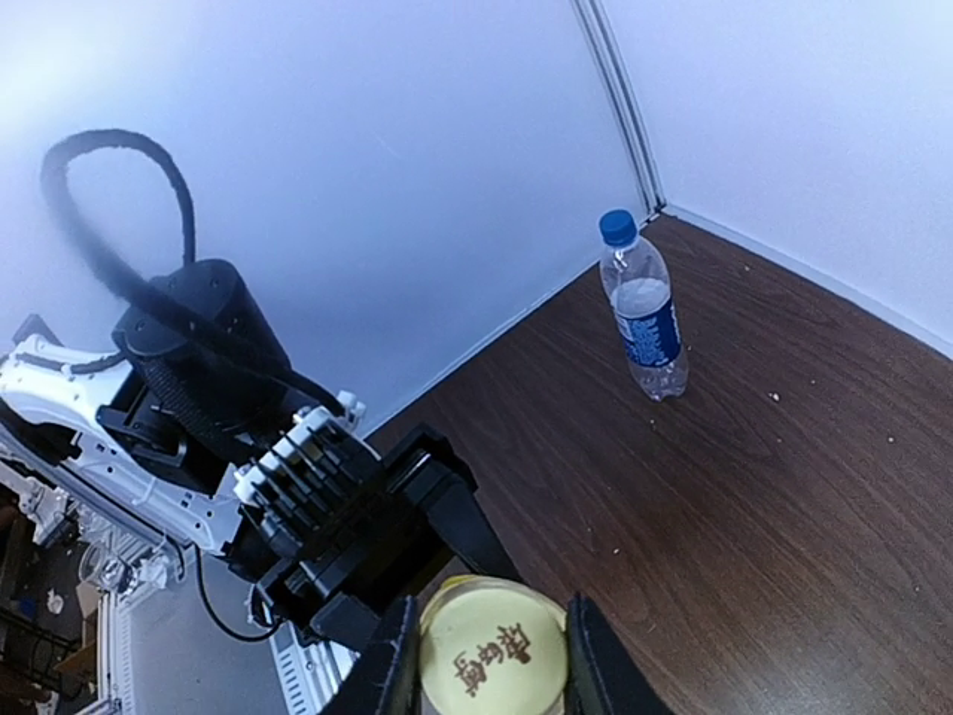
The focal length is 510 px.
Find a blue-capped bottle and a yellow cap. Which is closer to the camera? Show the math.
Blue-capped bottle: pixel (636, 283), depth ~ 43.6 cm
Yellow cap: pixel (495, 656), depth ~ 8.0 cm
Compare the depths: 8.0 < 43.6
Closer: yellow cap
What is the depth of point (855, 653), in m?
0.288
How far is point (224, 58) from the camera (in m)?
0.444
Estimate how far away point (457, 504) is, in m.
0.186
